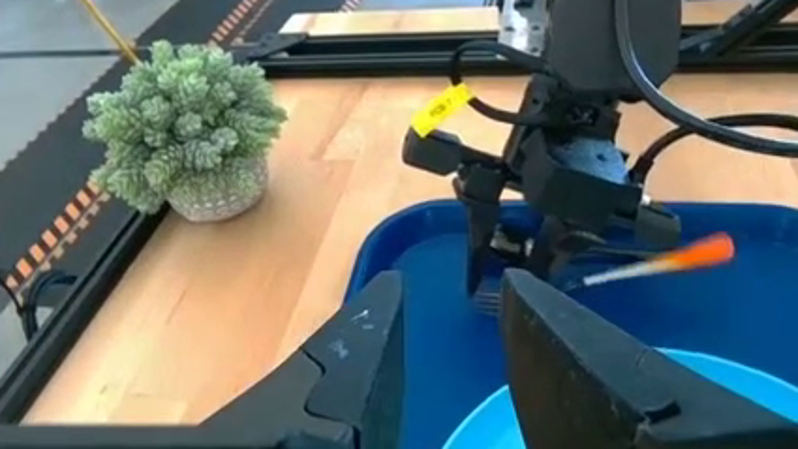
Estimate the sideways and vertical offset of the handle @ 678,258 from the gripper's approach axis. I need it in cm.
Right: 18.0 centimeters, then down: 12.5 centimeters
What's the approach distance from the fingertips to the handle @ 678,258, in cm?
28.3 centimeters
